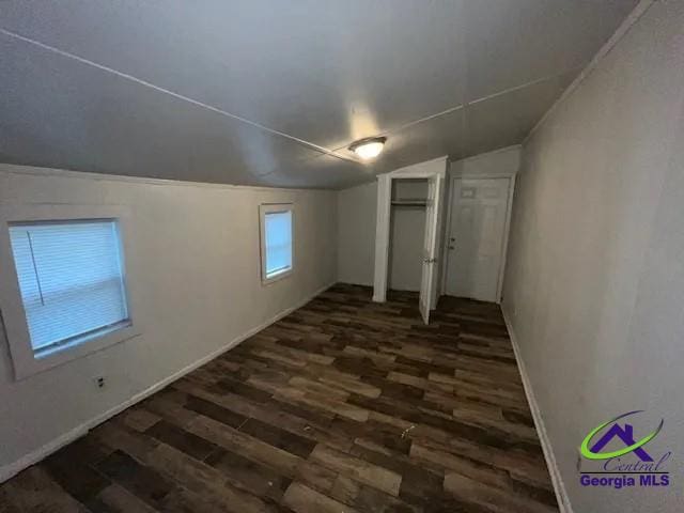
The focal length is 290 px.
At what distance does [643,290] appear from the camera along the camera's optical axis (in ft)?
3.33

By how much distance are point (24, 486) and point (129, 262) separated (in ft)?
4.47

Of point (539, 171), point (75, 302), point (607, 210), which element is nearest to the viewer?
point (607, 210)

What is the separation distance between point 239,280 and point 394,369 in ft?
6.23

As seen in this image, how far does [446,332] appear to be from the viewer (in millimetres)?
3531

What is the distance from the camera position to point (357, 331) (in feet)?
11.7

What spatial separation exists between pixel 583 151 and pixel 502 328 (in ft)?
8.53

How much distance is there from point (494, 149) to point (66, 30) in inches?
178

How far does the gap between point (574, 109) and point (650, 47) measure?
0.92m

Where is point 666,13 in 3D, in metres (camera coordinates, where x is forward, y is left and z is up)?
(0.99, -1.12, 0.84)

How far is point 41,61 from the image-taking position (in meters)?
0.87

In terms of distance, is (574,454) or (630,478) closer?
(630,478)

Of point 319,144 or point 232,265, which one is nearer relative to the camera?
point 319,144

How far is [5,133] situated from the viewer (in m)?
1.20

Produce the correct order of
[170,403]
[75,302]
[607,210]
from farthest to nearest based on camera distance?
[170,403]
[75,302]
[607,210]

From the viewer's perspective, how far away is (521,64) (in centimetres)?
154

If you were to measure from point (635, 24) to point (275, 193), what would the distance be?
3.21 meters

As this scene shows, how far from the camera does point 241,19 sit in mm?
881

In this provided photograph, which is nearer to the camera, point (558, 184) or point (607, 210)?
point (607, 210)

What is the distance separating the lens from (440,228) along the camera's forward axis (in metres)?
3.91

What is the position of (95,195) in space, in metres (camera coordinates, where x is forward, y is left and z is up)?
(1.92, 1.64, 0.41)

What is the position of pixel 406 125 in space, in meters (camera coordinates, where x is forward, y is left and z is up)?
(2.22, -0.50, 1.01)

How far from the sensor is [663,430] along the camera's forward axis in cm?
90
